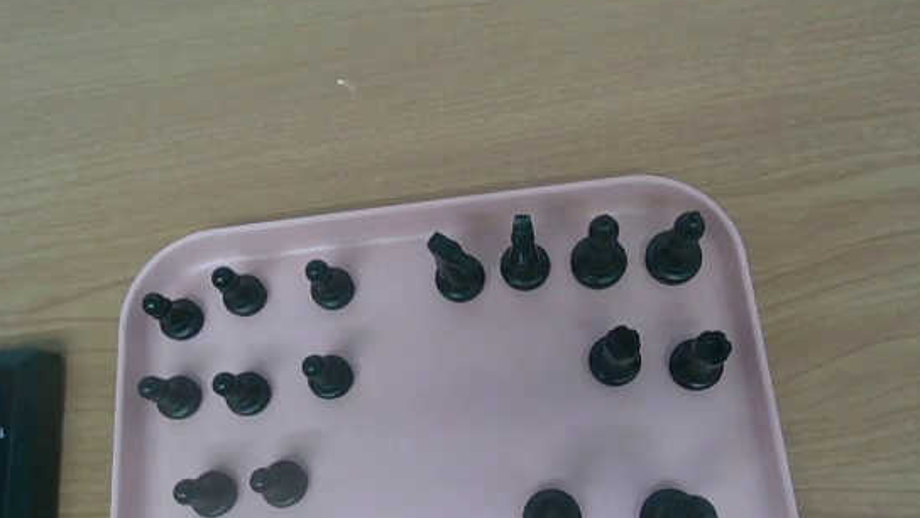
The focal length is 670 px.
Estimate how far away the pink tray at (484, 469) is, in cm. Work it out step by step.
Actual span ≈ 22.1 cm
Edges: (114, 469), (787, 469)
Apparent span = 787 - 114 = 673 px
Distance = focal length · actual span / apparent span = 670 · 22.1 / 673 = 22.0 cm
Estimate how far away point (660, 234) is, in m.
0.232
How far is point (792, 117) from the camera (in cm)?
24.7
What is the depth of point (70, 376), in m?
0.247
